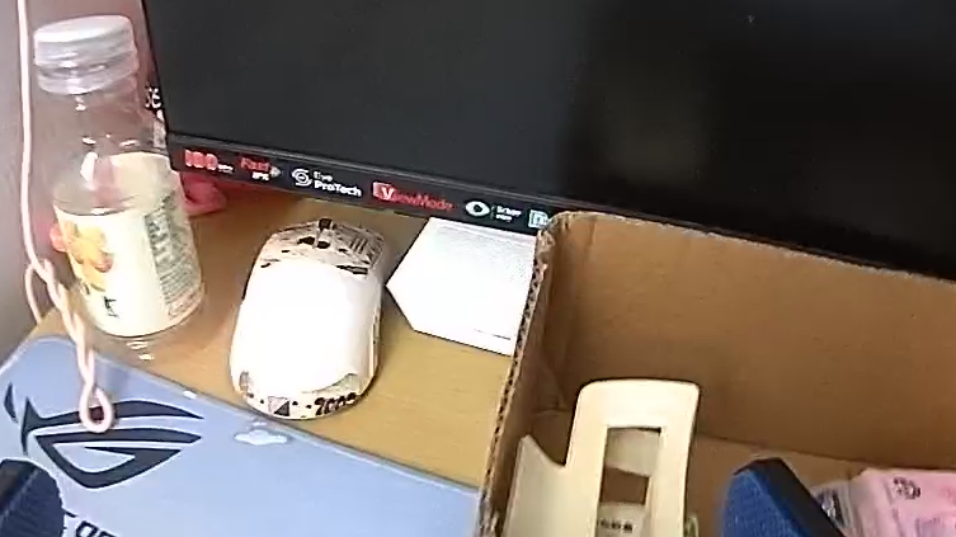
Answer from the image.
**Is the horizontal gap from the white mouse to the right edge bigger than half the image width?**
yes

**If a horizontal line sweeps up the photo from its bottom edge, which would it touch first, the white mouse or the bottle at (118, 198)?**
the white mouse

**If the white mouse rolls and bumps the bottle at (118, 198), does the bottle at (118, 198) get pushed right or left as the camera sees it?**
left

